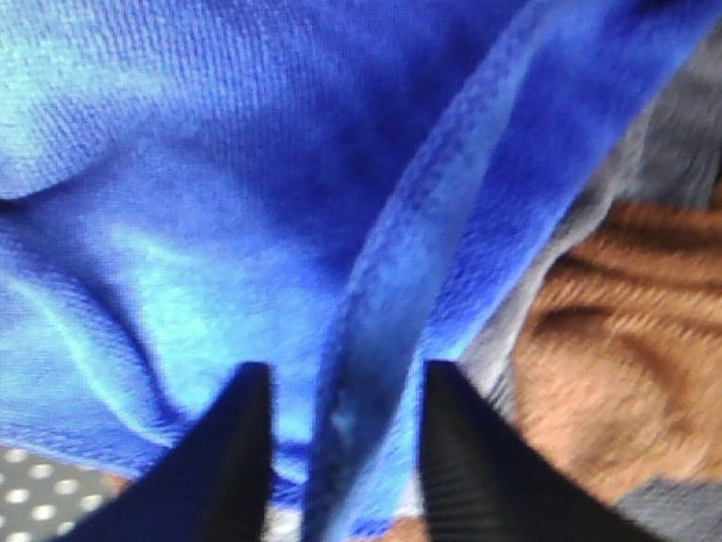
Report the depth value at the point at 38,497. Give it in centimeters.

approx. 23.1 centimeters

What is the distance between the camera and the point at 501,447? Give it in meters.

approx. 0.090 meters

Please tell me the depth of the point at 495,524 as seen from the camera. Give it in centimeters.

approx. 7.5 centimeters

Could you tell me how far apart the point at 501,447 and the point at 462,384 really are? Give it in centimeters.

approx. 1.9 centimeters

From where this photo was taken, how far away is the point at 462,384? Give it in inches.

approx. 4.2 inches

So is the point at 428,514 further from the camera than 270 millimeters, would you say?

no

